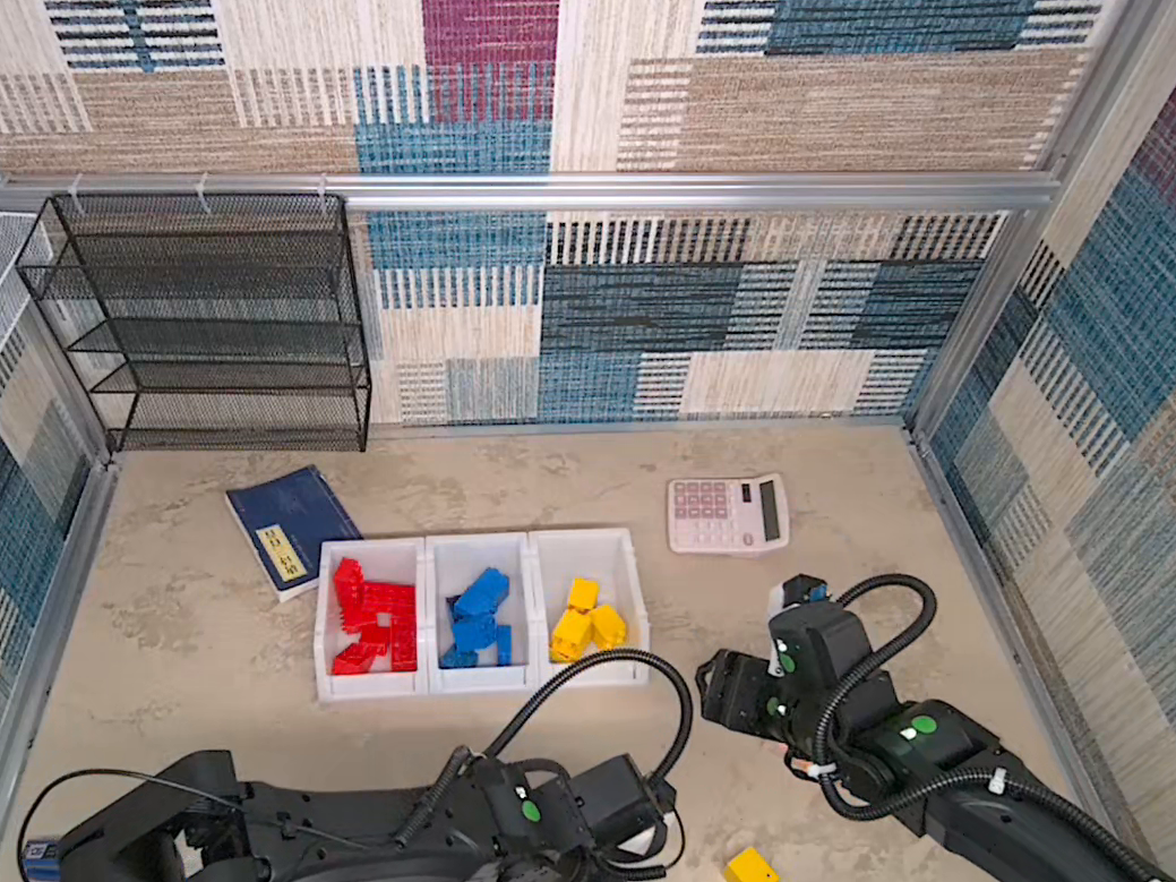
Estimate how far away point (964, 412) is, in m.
1.171
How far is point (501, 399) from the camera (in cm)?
122.7
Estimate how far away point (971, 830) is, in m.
0.539
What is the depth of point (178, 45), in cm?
84.3
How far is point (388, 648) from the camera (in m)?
0.985
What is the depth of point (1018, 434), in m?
1.056
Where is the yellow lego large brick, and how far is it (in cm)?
(757, 881), 81.5 cm
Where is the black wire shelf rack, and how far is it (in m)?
(192, 320), 1.114 m
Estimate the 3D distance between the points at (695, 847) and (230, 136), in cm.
88.6
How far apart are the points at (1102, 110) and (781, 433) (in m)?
0.504
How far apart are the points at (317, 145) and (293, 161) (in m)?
0.034
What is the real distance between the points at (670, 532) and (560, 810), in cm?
54.2
